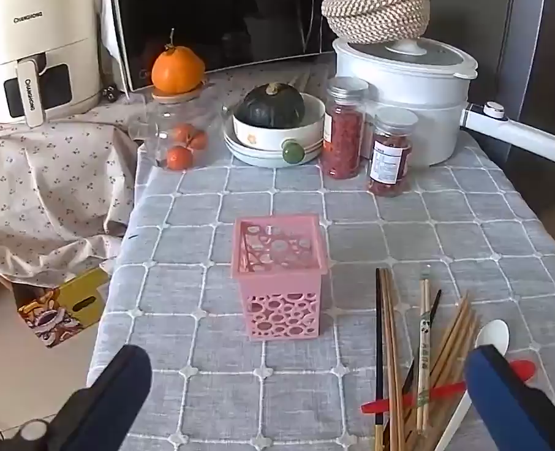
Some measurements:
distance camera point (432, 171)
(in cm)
56.6 centimetres, roughly.
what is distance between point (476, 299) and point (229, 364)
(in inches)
I'd say 10.9 inches.
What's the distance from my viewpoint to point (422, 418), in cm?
Point (422, 418) sits about 25.7 centimetres away.
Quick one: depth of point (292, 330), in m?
Roughly 0.348 metres from the viewpoint.
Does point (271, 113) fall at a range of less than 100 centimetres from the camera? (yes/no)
yes
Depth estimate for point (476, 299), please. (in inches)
Around 14.7 inches.
